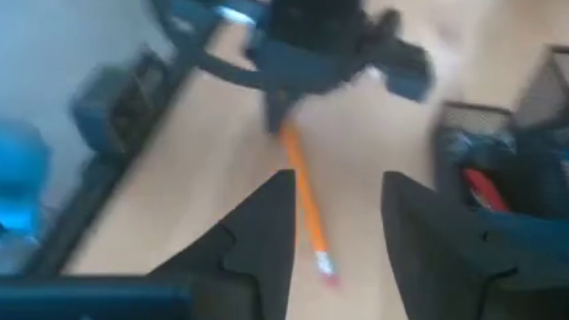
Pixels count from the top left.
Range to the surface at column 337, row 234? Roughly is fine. Its depth is about 30 centimetres.
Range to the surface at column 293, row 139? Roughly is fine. Its depth is about 35 centimetres.
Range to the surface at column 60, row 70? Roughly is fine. Its depth is about 149 centimetres.
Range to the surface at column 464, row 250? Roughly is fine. Its depth is about 7 centimetres.
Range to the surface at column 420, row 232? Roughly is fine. Its depth is about 8 centimetres.
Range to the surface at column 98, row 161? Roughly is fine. Its depth is about 30 centimetres.
